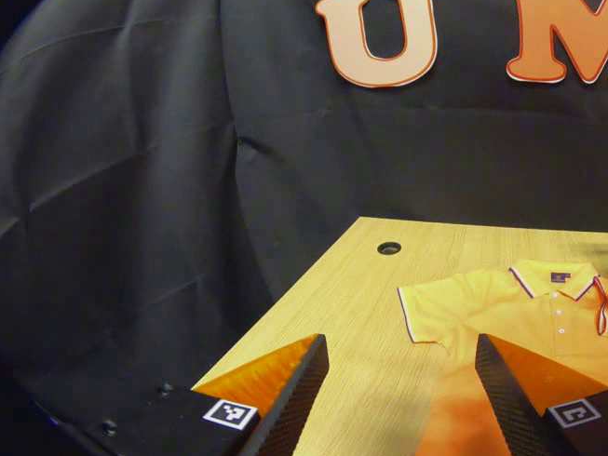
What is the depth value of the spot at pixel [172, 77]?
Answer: 71.6 centimetres
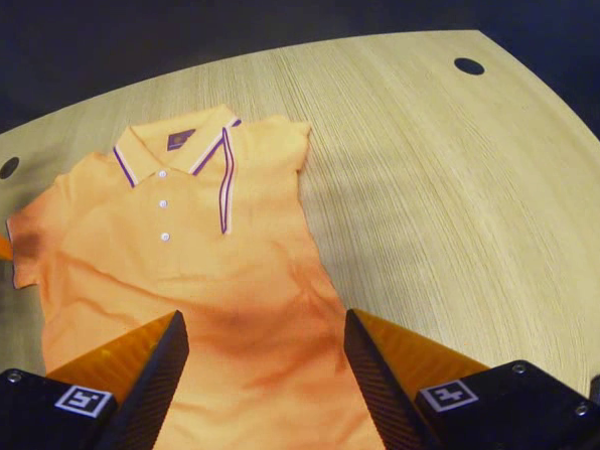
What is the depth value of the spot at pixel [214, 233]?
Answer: 30.6 centimetres
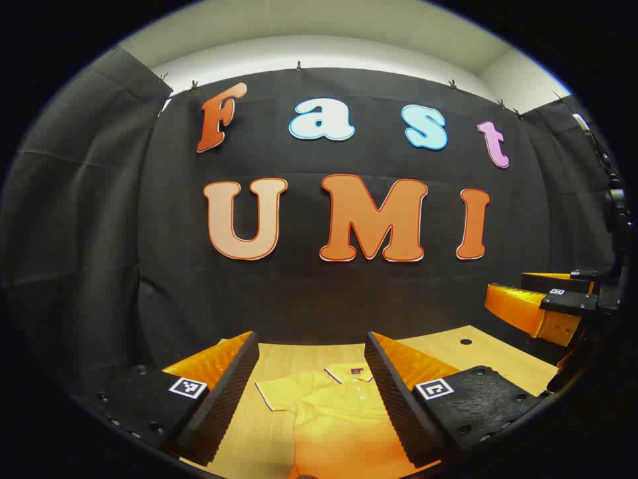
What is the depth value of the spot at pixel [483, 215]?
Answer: 75.5 centimetres
